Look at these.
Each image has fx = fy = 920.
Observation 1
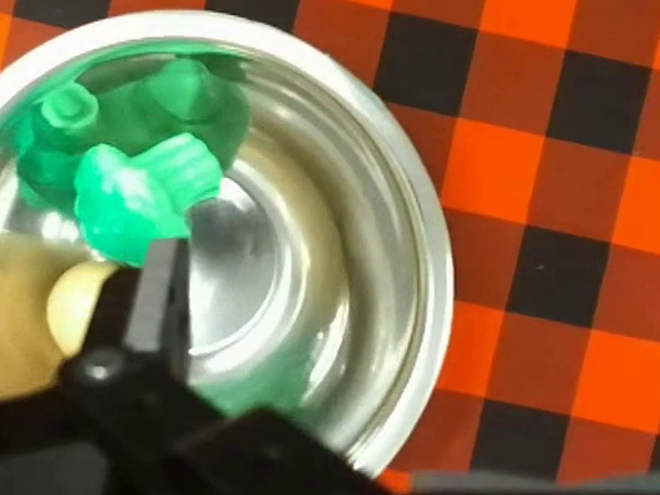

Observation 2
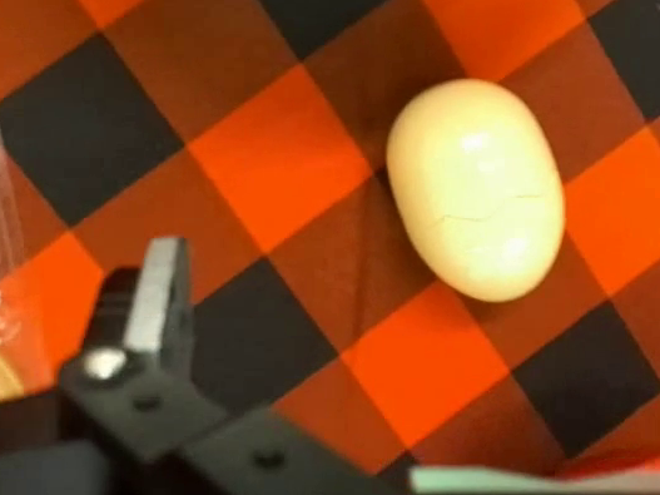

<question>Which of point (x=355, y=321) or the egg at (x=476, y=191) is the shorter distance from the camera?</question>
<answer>egg at (x=476, y=191)</answer>
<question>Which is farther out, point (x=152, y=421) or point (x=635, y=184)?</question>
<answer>point (x=635, y=184)</answer>
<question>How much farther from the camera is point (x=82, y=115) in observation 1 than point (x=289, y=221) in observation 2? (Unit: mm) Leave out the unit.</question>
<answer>112</answer>
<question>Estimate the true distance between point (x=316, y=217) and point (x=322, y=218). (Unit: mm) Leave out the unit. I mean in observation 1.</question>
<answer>3</answer>
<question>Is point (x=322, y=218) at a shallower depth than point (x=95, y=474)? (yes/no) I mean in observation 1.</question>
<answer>no</answer>
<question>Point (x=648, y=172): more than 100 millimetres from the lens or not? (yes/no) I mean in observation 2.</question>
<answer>yes</answer>
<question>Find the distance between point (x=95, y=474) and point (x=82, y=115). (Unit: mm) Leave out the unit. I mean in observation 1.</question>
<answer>292</answer>
